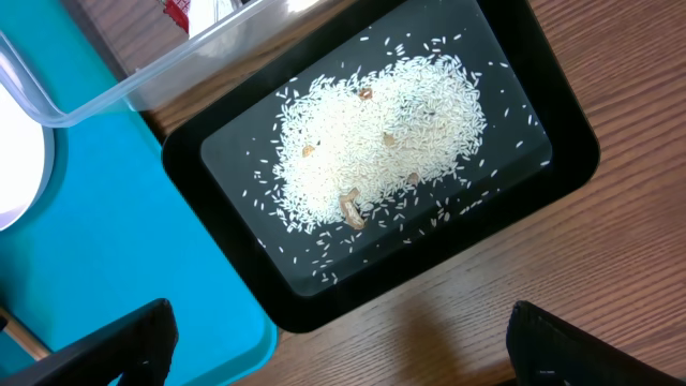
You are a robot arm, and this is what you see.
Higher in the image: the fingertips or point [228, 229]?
Point [228, 229].
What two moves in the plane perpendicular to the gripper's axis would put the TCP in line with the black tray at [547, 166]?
0.166 m right; 0.026 m down.
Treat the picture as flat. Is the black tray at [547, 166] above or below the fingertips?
Above.
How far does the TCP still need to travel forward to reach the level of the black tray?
0.191 m.
